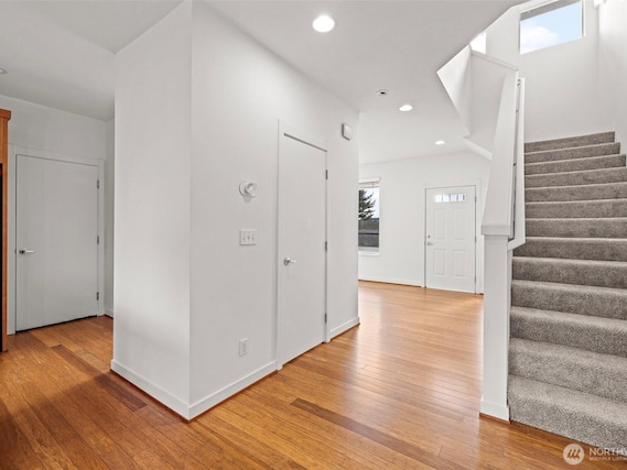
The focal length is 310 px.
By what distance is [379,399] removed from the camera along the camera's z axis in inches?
86.8

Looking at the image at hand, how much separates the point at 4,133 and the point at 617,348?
5.31 metres

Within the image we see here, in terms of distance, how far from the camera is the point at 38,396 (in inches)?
86.7

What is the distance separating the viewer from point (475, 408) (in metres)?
2.07

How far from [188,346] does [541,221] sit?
3327 millimetres

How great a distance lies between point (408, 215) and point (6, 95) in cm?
637

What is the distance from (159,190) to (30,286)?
2833 millimetres

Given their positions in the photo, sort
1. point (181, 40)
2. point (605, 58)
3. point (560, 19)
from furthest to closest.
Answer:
point (560, 19), point (605, 58), point (181, 40)

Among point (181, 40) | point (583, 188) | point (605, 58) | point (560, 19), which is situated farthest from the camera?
point (560, 19)

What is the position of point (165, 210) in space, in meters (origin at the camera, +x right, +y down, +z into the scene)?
(-1.03, -0.17, 2.14)

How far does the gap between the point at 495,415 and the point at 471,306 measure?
10.3 feet

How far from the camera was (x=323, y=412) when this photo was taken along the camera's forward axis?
6.70 feet

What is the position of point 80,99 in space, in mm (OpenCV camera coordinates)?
(-2669, -1556, 3526)

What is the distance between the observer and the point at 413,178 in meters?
6.50

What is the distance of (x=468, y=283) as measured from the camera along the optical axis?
19.2ft

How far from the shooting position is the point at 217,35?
6.92 ft

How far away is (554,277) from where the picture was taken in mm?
2534

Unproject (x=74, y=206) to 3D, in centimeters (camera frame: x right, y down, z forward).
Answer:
(-311, -37, 400)

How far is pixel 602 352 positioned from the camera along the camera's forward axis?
6.54 feet

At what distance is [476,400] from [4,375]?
369 centimetres

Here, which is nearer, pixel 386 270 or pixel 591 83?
pixel 591 83

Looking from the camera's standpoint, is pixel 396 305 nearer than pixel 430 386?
No

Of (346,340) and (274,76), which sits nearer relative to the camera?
(274,76)
